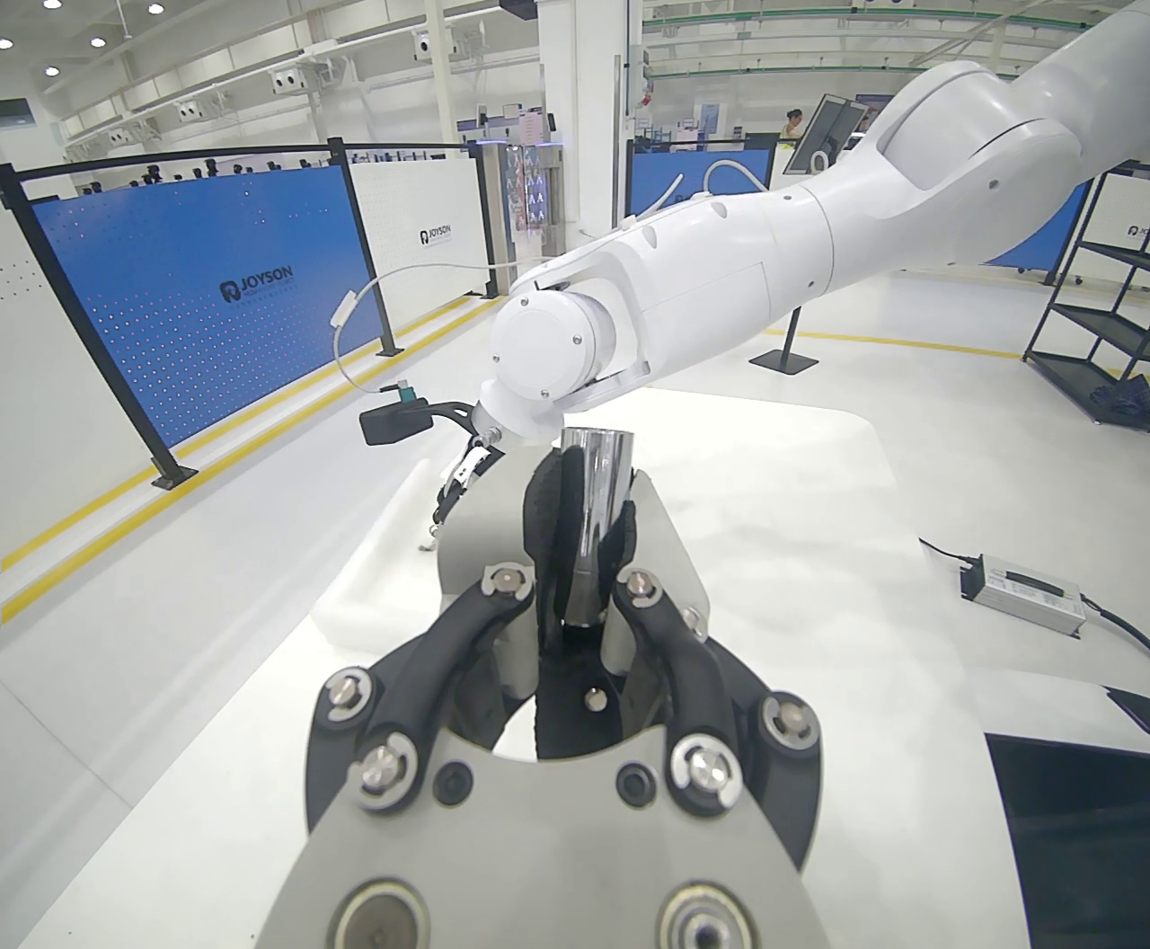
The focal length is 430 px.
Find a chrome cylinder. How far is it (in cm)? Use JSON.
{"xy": [597, 453], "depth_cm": 10.6}
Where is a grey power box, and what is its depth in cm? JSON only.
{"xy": [1016, 584], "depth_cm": 105.4}
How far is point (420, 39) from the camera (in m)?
4.369
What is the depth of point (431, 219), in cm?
299.2
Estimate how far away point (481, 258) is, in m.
3.737
